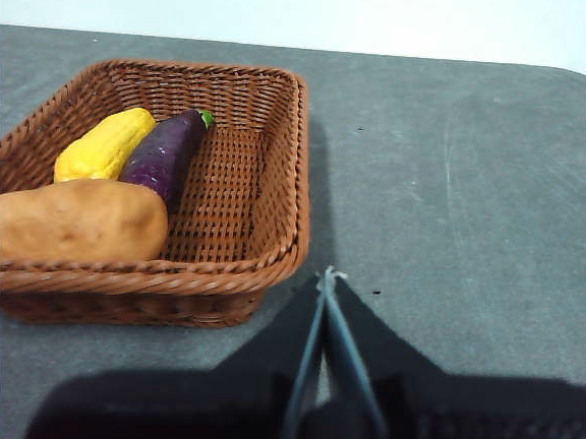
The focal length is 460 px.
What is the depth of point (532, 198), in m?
0.399
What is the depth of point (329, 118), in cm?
50.1
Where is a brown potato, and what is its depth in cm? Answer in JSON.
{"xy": [79, 222], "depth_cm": 22.0}
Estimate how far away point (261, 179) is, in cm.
36.4
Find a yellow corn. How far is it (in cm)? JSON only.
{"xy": [104, 142], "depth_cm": 30.8}
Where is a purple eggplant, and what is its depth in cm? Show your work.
Pixel: (168, 154)
Edges: (143, 138), (188, 164)
Size in pixels = √((188 - 143)² + (164 - 138)²) = 52 px
Real size ≈ 3.5 cm
Distance = focal length · real size / size in pixels = 460 · 3.5 / 52 = 31.0 cm
